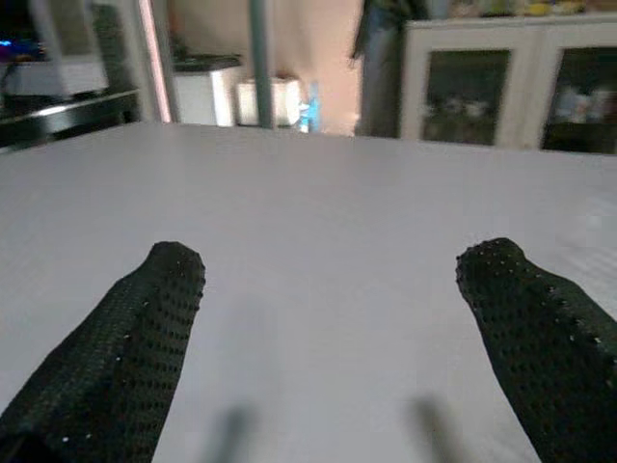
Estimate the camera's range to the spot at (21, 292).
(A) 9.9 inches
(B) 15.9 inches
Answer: (A) 9.9 inches
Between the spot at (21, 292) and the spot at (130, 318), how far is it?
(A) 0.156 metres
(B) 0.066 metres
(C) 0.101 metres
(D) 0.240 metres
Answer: (D) 0.240 metres
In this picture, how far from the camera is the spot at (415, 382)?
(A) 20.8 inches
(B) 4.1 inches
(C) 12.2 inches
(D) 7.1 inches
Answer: (D) 7.1 inches
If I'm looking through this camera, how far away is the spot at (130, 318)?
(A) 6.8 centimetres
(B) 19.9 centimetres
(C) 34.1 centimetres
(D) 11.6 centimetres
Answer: (A) 6.8 centimetres
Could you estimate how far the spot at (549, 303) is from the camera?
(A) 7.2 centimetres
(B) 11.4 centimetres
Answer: (A) 7.2 centimetres
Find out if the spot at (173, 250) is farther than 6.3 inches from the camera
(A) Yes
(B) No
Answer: (B) No
